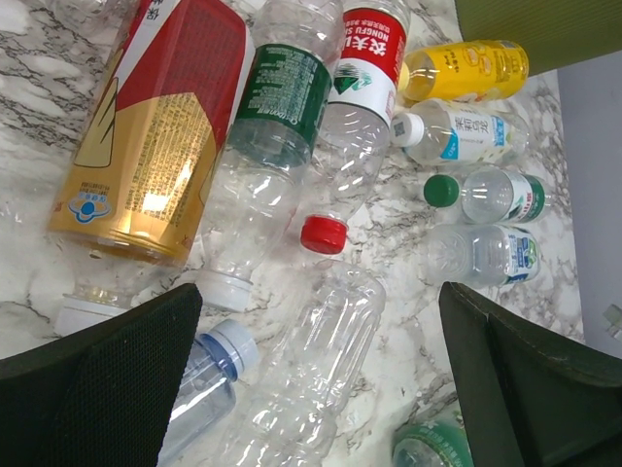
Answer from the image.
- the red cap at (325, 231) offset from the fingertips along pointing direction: 11 centimetres
